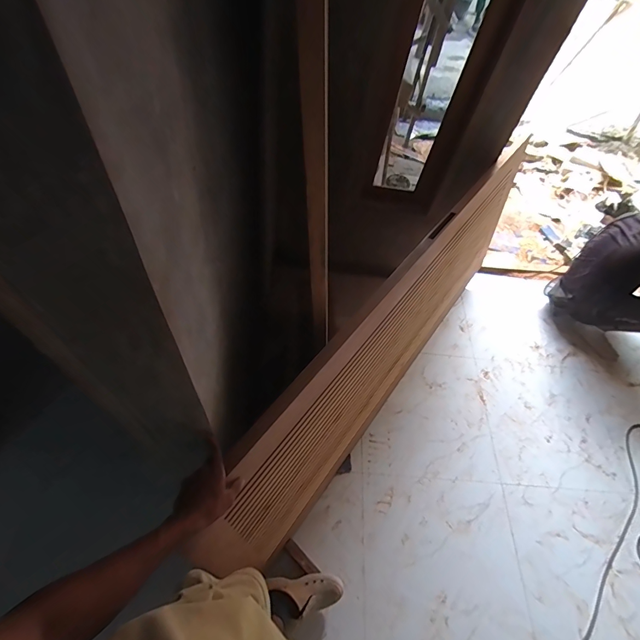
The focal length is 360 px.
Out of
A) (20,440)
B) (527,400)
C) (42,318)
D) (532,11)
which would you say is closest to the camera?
(42,318)

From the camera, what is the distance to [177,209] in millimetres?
369

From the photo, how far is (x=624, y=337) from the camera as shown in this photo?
186.4 cm

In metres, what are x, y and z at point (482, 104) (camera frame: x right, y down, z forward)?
(0.558, -0.739, 1.240)

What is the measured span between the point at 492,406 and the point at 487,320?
1.558ft

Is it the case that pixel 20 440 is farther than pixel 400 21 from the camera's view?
Yes

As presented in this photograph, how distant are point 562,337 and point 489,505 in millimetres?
939

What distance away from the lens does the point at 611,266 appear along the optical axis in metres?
1.66

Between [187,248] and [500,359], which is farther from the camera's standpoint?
[500,359]

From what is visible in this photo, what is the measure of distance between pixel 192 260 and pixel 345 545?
48.21 inches

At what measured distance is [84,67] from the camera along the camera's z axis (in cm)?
19.5

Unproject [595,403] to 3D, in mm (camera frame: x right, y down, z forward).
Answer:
(1271, 385, 1669)

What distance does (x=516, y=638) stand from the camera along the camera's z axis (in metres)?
1.17

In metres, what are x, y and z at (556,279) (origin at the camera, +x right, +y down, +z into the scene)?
(1.244, -0.214, 1.903)

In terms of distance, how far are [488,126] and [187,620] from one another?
1.56 m

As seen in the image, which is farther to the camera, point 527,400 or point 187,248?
point 527,400

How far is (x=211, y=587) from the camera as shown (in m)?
0.48

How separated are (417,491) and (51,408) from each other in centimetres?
134.6

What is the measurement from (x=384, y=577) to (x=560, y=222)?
223.6 cm

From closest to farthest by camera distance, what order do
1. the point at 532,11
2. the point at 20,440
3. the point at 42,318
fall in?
1. the point at 42,318
2. the point at 532,11
3. the point at 20,440

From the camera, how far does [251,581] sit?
22.32 inches

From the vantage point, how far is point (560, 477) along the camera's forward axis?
4.790 ft

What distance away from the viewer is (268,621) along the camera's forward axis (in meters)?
0.46
